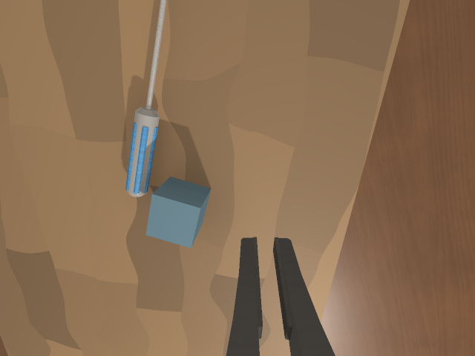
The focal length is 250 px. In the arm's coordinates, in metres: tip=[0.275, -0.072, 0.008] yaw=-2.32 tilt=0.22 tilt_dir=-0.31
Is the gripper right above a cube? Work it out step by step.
Cube: pixel (177, 211)
Going straight down, the gripper lands at: (265, 174)
Offset right in the picture ≈ -0.053 m
Offset up in the picture ≈ -0.016 m
Picture right, in the arm's axes = (cos(yaw), sin(yaw)) = (cos(-2.32), sin(-2.32)) = (-0.681, -0.732)
Picture up, in the arm's axes = (-sin(yaw), cos(yaw)) = (0.732, -0.681)
Move = offset right × picture right + offset up × picture up = -0.053 × (-0.681, -0.732) + (-0.016) × (0.732, -0.681) = (0.024, 0.050) m
New position = tip + move = (0.275, -0.072) + (0.024, 0.050) = (0.299, -0.022) m
Length of the move = √(0.024² + 0.050²) = 0.055 m
Lined up (within 0.02 m)? 0.055 ≥ 0.02, so no
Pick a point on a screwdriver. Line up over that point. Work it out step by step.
Screwdriver: pixel (145, 128)
Going straight down, the gripper lands at: (265, 174)
Offset right in the picture ≈ -0.076 m
Offset up in the picture ≈ 0.032 m
Picture right, in the arm's axes = (cos(yaw), sin(yaw)) = (cos(-2.32), sin(-2.32)) = (-0.681, -0.732)
Picture up, in the arm's axes = (-sin(yaw), cos(yaw)) = (0.732, -0.681)
Move = offset right × picture right + offset up × picture up = -0.076 × (-0.681, -0.732) + 0.032 × (0.732, -0.681) = (0.075, 0.034) m
New position = tip + move = (0.275, -0.072) + (0.075, 0.034) = (0.350, -0.038) m
Length of the move = √(0.075² + 0.034²) = 0.082 m
Lined up before moving (within 0.02 m)? 0.082 ≥ 0.02, so no
